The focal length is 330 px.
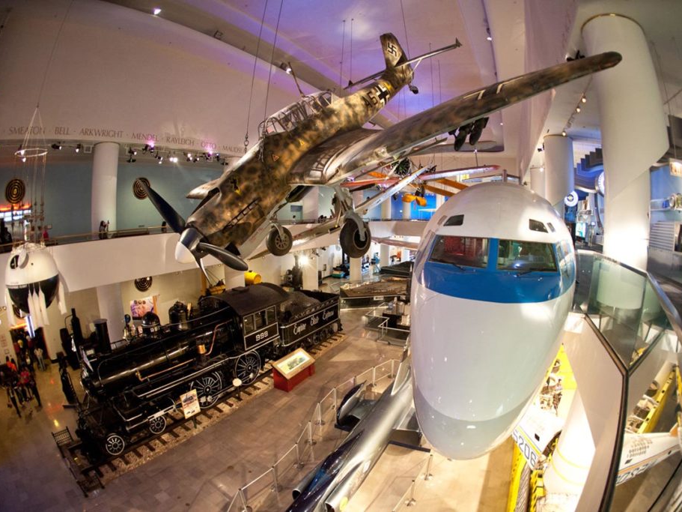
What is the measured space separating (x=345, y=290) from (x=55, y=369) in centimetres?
1329

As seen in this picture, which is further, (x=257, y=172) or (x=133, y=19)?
(x=133, y=19)

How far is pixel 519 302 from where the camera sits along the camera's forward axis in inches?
128

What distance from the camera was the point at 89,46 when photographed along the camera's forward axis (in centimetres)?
1146

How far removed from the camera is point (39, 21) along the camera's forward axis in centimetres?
1046

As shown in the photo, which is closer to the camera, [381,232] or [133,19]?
[133,19]

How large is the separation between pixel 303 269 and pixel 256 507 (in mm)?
17634

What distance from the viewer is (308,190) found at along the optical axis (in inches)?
395

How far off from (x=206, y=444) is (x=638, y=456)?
9062 millimetres

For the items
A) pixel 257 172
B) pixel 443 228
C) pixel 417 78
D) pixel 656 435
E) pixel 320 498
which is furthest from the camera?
pixel 417 78

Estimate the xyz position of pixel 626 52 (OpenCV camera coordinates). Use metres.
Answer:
(3.73, -2.65, 4.23)

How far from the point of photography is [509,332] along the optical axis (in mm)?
3139

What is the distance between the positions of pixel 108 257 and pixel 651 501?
1365 cm

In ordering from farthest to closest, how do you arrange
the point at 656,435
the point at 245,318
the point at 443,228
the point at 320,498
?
the point at 245,318 > the point at 320,498 > the point at 443,228 > the point at 656,435

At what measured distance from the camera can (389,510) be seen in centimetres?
656

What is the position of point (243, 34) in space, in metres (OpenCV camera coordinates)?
(-3.87, -8.85, 13.44)

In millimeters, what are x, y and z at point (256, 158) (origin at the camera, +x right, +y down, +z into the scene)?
(-1940, -2243, 7746)

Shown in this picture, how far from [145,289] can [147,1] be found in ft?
42.3

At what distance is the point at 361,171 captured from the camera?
7212 mm

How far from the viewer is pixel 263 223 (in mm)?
7917

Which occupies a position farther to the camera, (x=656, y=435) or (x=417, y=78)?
(x=417, y=78)

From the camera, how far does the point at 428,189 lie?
20.2 meters

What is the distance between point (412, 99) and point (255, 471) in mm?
22391
